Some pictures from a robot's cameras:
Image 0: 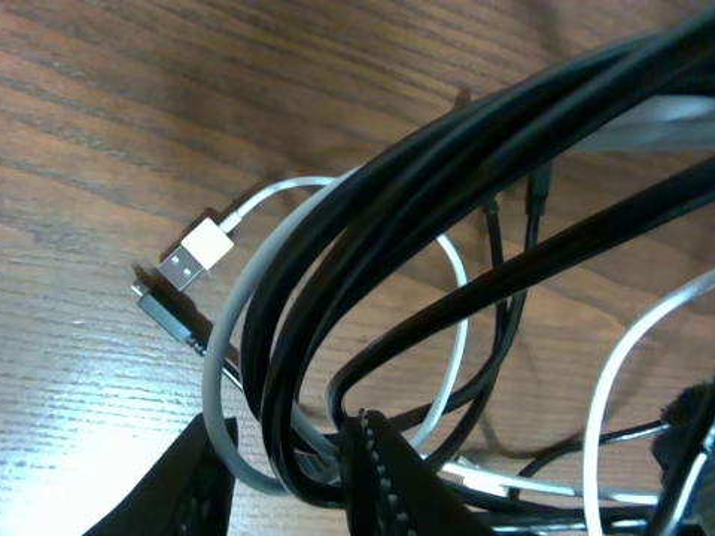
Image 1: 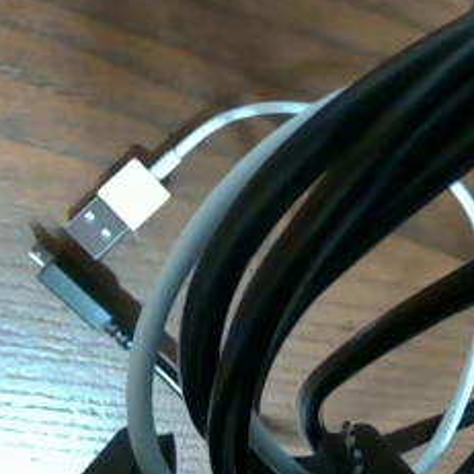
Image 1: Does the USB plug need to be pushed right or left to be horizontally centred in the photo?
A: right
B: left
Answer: A
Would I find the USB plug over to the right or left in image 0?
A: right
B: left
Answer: B
